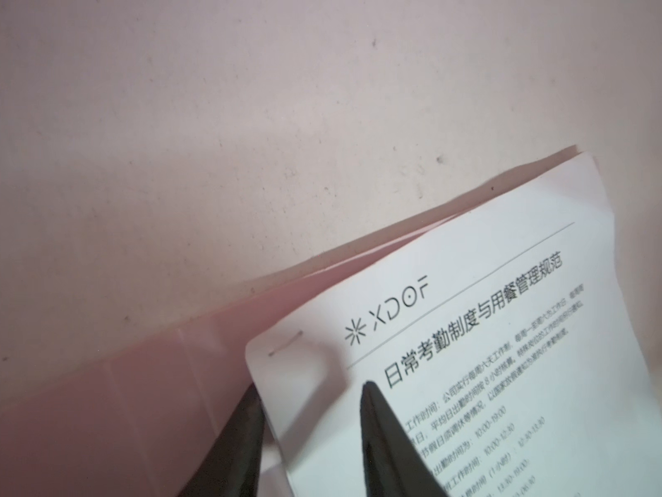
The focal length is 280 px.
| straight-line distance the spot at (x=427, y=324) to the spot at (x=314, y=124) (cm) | 9.3 |
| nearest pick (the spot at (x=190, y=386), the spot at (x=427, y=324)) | spot at (x=190, y=386) |
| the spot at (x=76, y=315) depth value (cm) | 7.7 |
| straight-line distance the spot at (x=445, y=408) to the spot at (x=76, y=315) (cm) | 14.6 |
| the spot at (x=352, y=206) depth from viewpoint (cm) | 11.4 |
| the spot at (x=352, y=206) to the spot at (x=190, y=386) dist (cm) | 8.4 |
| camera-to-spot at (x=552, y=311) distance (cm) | 16.1 |
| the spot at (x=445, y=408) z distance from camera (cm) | 13.1 |
